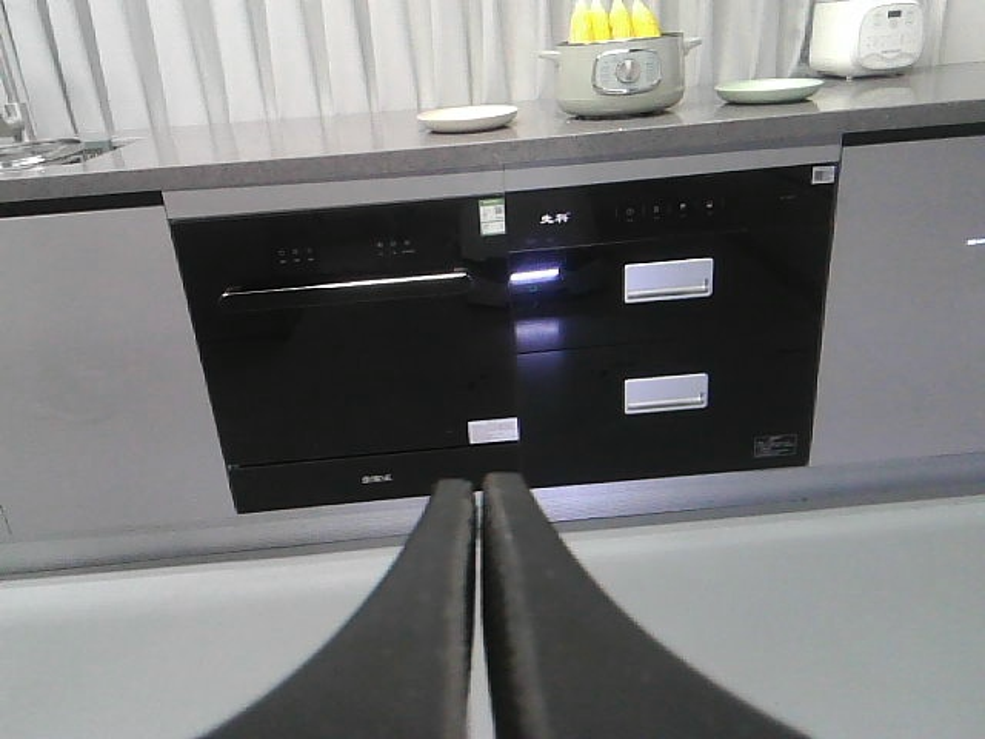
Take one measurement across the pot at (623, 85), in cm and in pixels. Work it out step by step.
True size ≈ 12.5 cm
Edge pixels: (619, 41), (626, 114)
Size in pixels = √((626 − 619)² + (114 − 41)²) = 73 px
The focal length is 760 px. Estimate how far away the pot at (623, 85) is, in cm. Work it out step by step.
Depth = focal length × true size / size in pixels = 760 × 12.5 / 73 = 130.1 cm
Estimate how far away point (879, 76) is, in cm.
167.6
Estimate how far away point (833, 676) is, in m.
1.259
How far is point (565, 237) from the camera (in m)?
1.353
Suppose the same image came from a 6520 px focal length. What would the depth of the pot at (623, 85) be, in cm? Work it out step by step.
Depth = focal length × true size / size in pixels = 6520 × 12.5 / 73 = 1116.4 cm
